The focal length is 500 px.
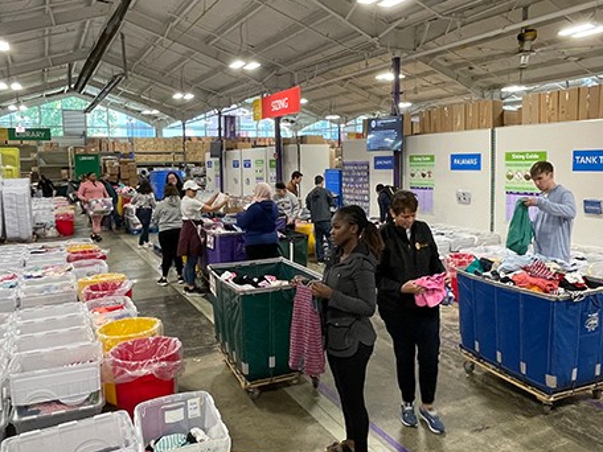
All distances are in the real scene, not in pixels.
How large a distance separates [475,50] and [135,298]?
10.9m

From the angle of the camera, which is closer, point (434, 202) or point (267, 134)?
point (434, 202)

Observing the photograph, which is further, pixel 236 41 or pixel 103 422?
pixel 236 41

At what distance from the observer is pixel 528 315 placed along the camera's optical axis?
3597 mm

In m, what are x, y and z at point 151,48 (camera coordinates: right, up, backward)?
(-4.96, 5.90, -16.61)

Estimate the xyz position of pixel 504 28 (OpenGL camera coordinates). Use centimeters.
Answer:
(326, 318, -779)

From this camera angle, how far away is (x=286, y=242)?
7.61 metres

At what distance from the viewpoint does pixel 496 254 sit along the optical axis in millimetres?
6268

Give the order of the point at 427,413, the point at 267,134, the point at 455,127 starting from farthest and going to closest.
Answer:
the point at 267,134
the point at 455,127
the point at 427,413

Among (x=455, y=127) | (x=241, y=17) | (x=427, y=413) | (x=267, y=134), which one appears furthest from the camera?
(x=267, y=134)

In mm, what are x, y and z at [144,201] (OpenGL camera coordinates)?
(-3325, 526, -10745)

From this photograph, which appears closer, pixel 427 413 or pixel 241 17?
pixel 427 413

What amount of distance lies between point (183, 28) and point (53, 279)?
10719 millimetres

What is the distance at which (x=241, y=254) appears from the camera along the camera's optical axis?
7137mm

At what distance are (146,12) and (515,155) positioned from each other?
1078cm

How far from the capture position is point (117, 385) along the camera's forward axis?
11.0ft

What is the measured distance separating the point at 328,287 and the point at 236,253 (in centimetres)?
450

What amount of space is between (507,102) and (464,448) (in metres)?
18.5

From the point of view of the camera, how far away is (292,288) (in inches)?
157

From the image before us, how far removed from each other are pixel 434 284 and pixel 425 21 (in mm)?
7973

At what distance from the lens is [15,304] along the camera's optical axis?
4192 mm

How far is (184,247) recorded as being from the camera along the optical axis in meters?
7.10

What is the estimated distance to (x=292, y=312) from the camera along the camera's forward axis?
3.79m
